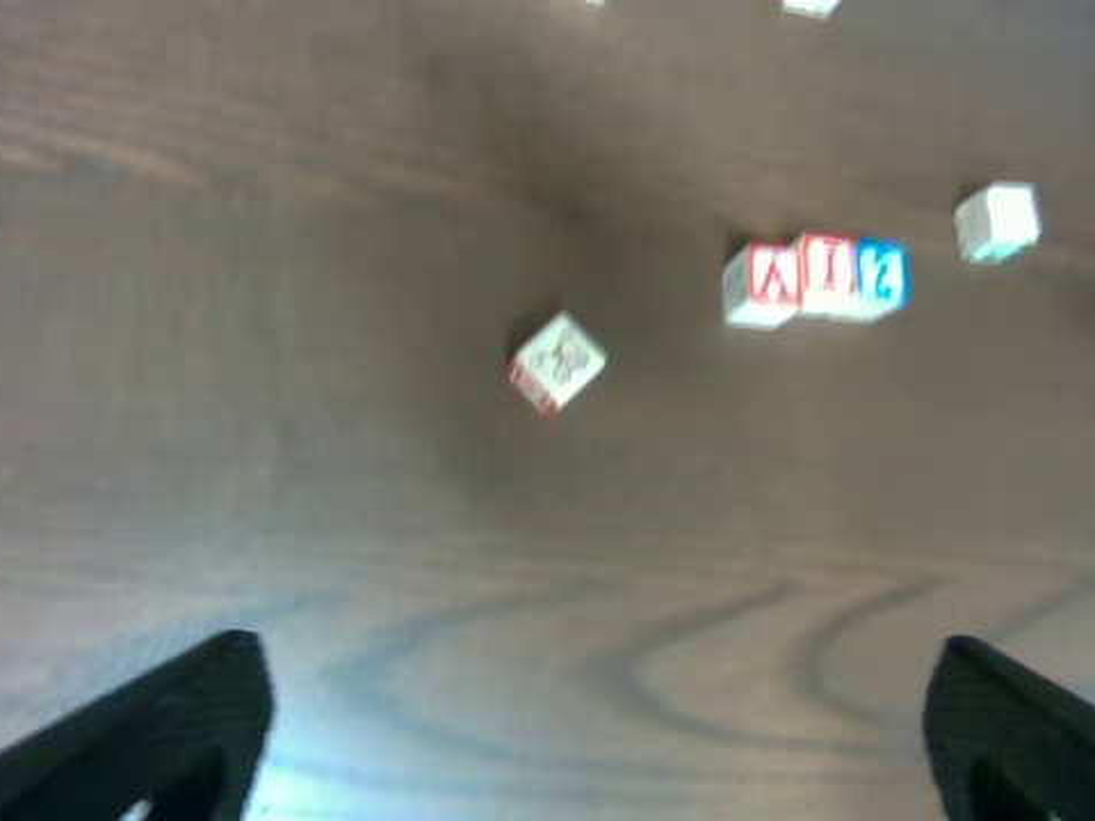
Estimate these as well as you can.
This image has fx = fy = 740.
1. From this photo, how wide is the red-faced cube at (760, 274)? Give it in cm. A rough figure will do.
Approximately 4 cm.
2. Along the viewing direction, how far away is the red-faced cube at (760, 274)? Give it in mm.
Roughly 358 mm from the viewpoint.
